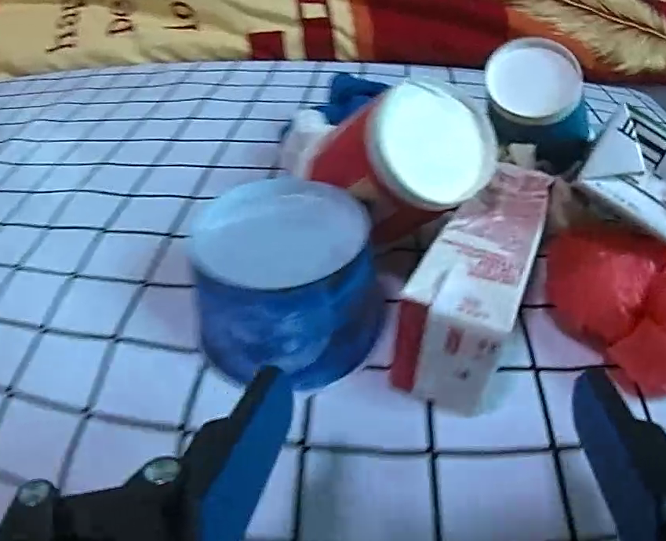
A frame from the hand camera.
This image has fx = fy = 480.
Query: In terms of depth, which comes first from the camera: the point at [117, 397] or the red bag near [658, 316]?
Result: The red bag near [658, 316]
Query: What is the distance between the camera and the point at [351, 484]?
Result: About 152 millimetres
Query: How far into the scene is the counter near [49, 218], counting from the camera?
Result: About 272 millimetres
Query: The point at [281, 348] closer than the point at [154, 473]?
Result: No
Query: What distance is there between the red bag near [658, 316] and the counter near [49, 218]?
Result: About 337 millimetres
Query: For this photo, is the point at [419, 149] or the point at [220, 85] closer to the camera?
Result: The point at [419, 149]
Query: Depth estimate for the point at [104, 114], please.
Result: About 391 millimetres
